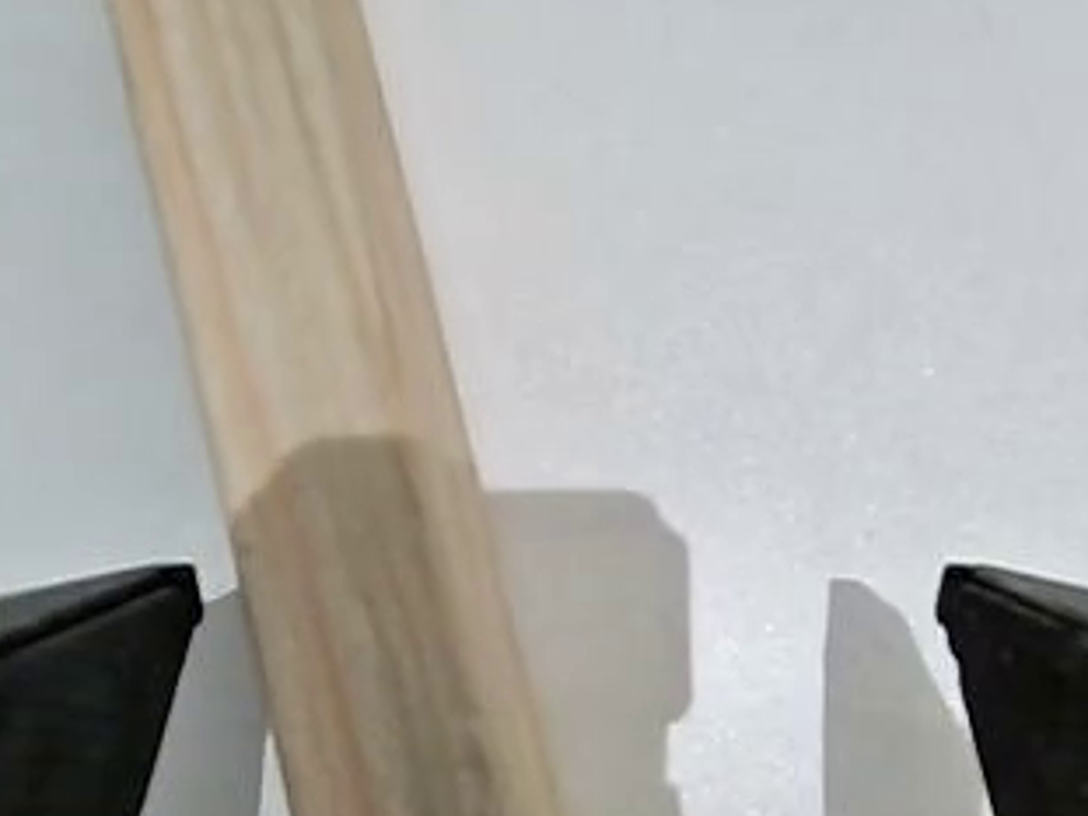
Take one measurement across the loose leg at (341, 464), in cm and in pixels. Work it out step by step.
True span ~ 2.2 cm
Endpoints: (221, 493), (463, 435)
Span in the image = sqrt((463 - 221)**2 + (493 - 435)**2) = 249 px
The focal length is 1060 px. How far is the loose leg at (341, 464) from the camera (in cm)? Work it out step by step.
Distance from the camera = focal length * true span / span in the image = 1060 * 2.2 / 249 = 9.4 cm
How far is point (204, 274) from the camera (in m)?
0.099
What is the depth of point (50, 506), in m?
0.125
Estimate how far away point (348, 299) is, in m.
0.098
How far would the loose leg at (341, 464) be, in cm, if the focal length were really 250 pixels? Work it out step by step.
Distance from the camera = focal length * true span / span in the image = 250 * 2.2 / 249 = 2.2 cm
